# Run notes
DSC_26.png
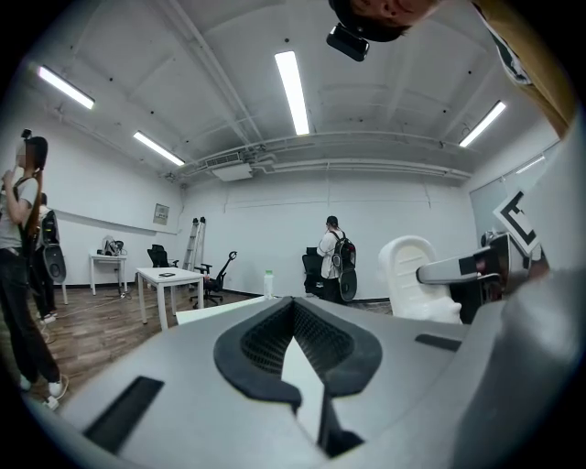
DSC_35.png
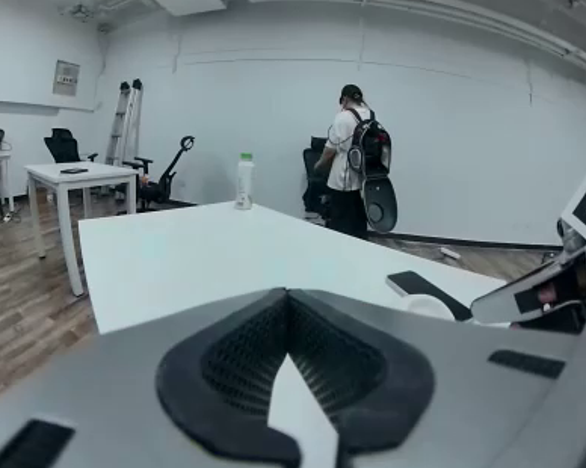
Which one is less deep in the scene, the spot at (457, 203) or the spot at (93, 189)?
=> The spot at (457, 203)
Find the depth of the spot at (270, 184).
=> 2.95 m
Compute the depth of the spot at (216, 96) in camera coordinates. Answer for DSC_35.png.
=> 2.64 m
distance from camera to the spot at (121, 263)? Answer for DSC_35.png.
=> 0.36 m
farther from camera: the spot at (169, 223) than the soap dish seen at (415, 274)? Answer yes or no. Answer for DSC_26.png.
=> Yes
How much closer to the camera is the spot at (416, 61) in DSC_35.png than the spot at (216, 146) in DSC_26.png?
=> 0.69 m
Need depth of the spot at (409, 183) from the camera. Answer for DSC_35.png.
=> 2.66 m
